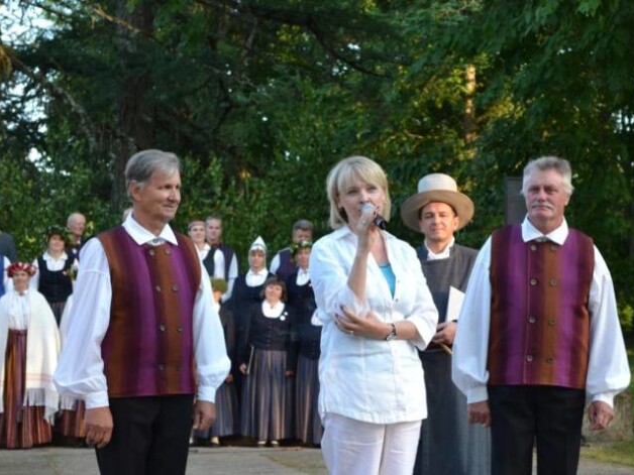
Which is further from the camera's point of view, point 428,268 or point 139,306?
point 428,268

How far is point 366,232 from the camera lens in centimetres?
560

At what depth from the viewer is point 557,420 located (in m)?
6.23

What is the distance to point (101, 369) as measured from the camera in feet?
18.8

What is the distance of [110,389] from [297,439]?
9.61m

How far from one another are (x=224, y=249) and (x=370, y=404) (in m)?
10.4

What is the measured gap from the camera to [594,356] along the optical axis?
6.31m

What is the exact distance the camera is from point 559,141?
51.9 ft

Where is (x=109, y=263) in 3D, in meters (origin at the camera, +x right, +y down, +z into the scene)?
(-0.77, 0.10, 5.82)

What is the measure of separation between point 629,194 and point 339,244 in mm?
10329

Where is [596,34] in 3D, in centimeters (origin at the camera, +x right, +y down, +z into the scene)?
(251, -183, 1415)

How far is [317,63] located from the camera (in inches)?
1057

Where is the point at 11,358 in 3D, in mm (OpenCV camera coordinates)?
(-2804, 1112, 14420)

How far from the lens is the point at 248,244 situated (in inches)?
749

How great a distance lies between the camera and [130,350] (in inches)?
229

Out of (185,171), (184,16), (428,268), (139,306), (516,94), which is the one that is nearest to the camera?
(139,306)

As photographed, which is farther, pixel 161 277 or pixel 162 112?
pixel 162 112

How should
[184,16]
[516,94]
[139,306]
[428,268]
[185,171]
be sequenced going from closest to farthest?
[139,306]
[428,268]
[516,94]
[185,171]
[184,16]

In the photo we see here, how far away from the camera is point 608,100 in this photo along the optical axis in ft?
50.7

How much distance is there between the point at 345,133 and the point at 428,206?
1730 cm

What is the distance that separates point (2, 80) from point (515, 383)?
19.4 metres

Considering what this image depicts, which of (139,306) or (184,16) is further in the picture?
(184,16)

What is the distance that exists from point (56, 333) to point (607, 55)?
565 centimetres
